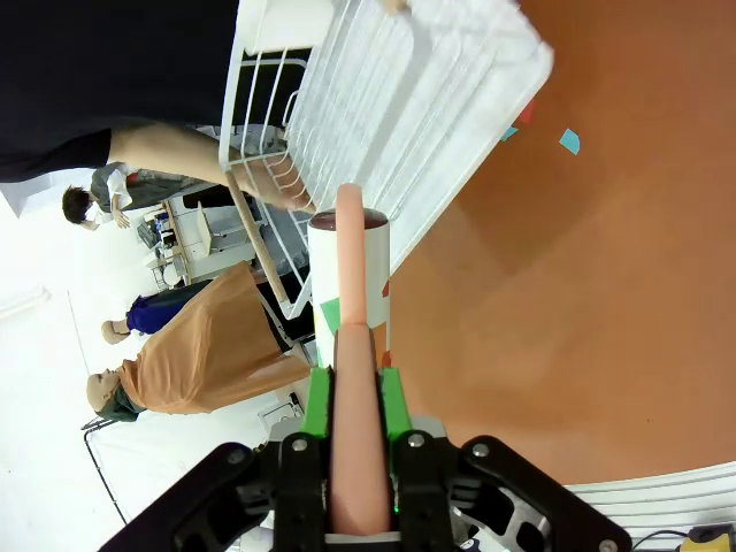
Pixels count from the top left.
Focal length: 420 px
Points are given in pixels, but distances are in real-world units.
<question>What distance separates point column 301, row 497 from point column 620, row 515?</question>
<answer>Roughly 29.6in.</answer>
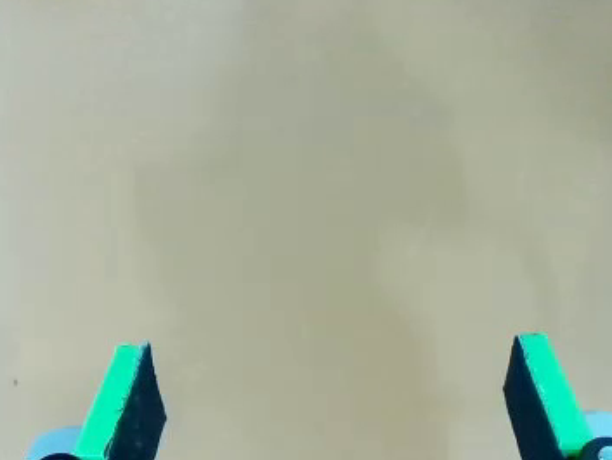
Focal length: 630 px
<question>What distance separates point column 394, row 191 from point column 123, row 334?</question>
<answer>Roughly 5.6in.</answer>
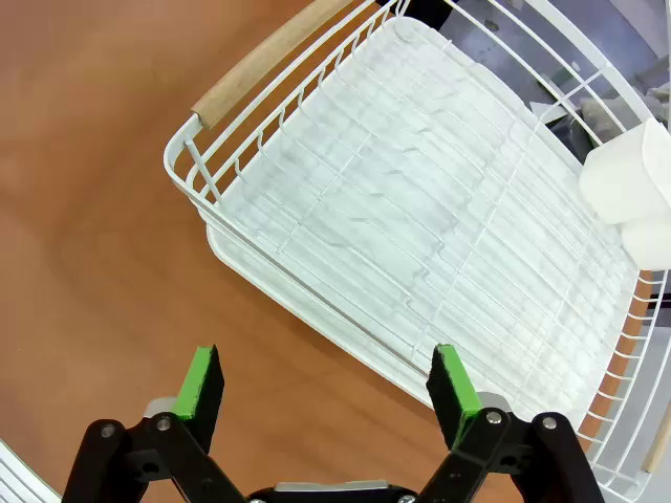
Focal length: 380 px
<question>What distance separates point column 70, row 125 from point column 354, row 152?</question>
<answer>Roughly 10.6in.</answer>
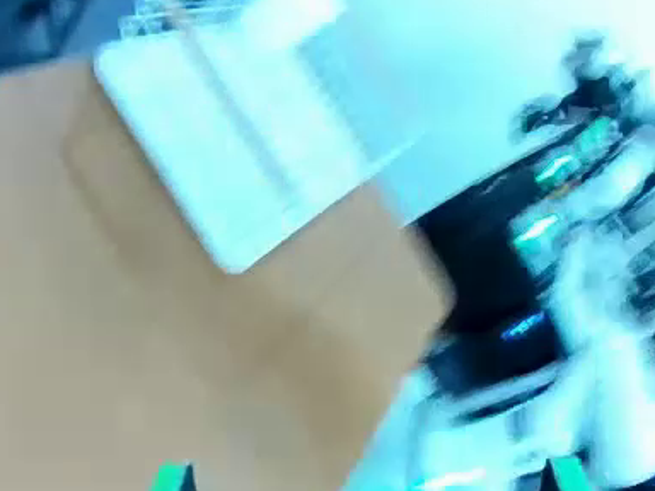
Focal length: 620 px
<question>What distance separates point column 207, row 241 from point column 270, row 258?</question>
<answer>Roughly 3.9in.</answer>
